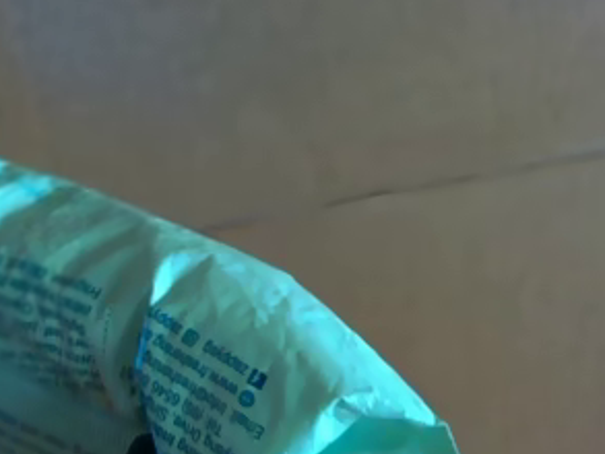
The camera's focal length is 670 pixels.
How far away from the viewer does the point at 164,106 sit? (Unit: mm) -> The depth is 248 millimeters.
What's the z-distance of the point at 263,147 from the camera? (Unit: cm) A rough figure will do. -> Depth: 26 centimeters.
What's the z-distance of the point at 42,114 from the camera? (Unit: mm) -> Around 248 millimeters.
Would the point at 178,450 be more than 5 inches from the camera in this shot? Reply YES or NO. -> NO
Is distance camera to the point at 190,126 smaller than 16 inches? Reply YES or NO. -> YES
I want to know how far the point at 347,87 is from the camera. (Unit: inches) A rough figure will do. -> Maybe 10 inches.
